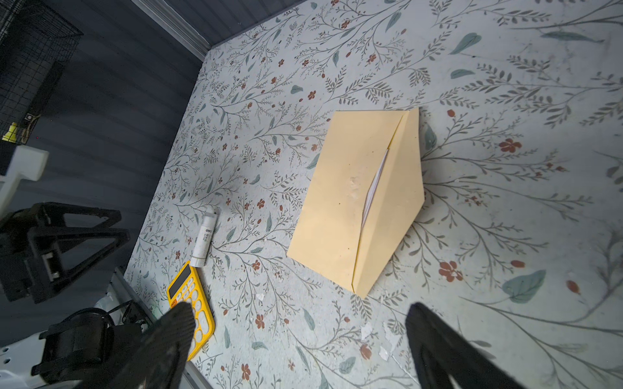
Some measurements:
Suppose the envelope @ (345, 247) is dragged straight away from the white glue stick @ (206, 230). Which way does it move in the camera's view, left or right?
right
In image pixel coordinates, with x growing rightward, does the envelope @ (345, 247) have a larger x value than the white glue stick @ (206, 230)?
yes
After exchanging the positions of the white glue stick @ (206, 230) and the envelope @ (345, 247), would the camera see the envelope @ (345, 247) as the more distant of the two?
yes
